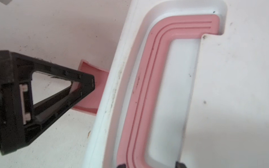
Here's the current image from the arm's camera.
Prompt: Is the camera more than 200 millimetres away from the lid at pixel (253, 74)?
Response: No.

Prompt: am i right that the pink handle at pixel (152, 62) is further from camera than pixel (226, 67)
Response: Yes.

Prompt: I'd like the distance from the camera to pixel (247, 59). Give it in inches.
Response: Roughly 4.9 inches.

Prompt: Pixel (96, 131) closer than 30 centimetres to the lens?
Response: Yes.

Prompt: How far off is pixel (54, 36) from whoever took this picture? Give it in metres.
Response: Roughly 0.340 metres.

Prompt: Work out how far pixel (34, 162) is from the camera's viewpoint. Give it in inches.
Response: Roughly 11.2 inches.

